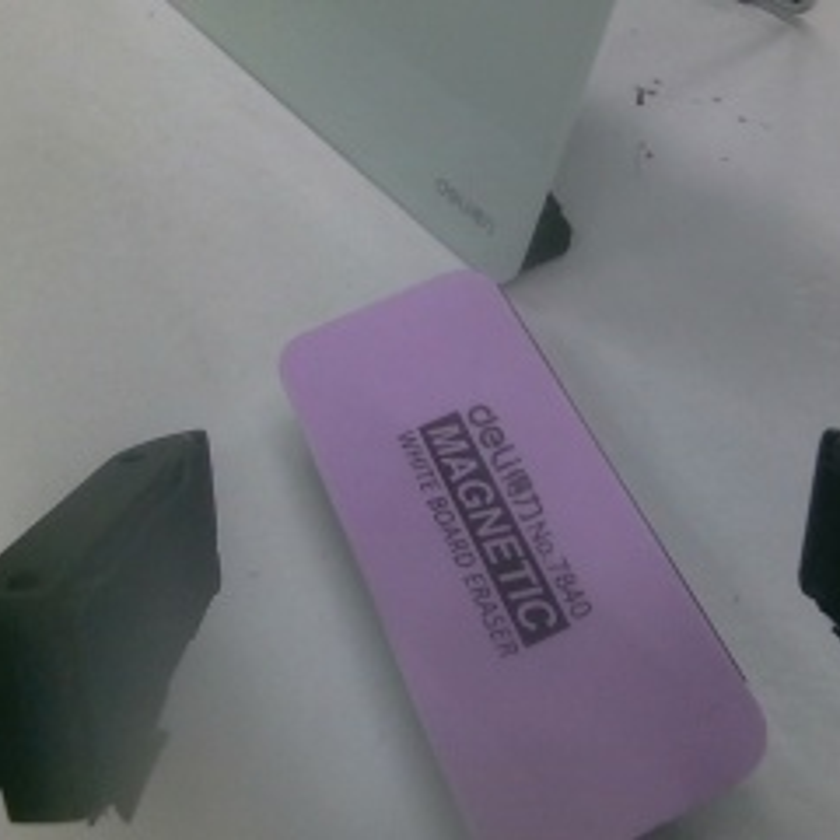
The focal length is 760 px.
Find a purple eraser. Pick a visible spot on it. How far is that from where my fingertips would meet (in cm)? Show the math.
Where the fingertips would meet: pixel (503, 463), depth ~ 11.2 cm
Purple eraser: pixel (582, 694), depth ~ 12.3 cm
Forward = object depth - fingertip depth = 12.3 - 11.2 = 1.1 cm
Right of the fingertips ~ 1.4 cm
Down from the fingertips ~ 3.8 cm
Total distance = sqrt(forward**2 + right**2 + down**2) = sqrt(1.1**2 + 1.4**2 + 3.8**2) = 4.2 cm
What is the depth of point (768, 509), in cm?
16.4
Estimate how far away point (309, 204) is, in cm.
21.7
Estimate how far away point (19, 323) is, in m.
0.205
